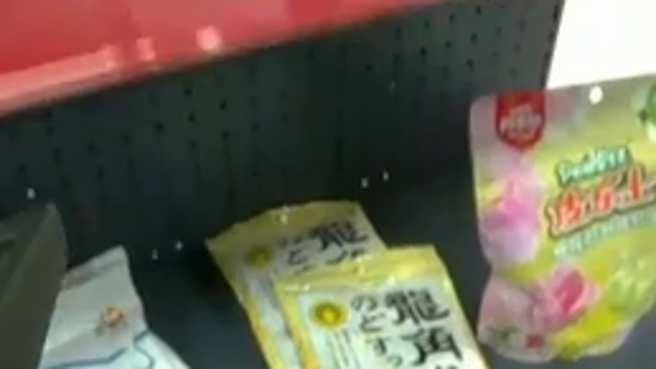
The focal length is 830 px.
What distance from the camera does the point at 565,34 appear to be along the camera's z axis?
29.49 inches

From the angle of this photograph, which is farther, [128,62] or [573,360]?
[573,360]

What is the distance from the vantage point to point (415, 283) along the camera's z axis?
628 millimetres

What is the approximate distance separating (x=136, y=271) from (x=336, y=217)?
0.170 meters

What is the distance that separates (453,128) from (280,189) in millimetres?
167

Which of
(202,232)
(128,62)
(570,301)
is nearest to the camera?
(128,62)

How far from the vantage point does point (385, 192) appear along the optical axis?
29.33 inches

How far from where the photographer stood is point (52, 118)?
56.9 centimetres

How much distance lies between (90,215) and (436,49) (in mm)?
303

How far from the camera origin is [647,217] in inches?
22.04

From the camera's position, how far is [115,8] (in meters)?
0.199

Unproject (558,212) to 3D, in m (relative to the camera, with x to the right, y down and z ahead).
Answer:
(0.149, 0.020, 0.541)

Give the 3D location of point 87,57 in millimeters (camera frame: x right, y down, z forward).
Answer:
(-56, -29, 199)

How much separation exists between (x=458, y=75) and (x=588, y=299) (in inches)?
9.22

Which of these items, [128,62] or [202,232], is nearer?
[128,62]

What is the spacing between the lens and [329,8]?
8.74 inches

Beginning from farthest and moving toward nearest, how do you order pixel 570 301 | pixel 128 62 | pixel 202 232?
pixel 202 232 → pixel 570 301 → pixel 128 62

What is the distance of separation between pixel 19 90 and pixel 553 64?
24.93 inches

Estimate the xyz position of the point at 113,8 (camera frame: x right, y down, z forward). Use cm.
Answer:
(-5.0, -4.0, 19.9)

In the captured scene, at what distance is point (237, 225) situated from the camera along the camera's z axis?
69.4 cm

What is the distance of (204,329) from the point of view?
2.040ft

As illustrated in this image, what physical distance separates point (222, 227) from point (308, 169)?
87 mm
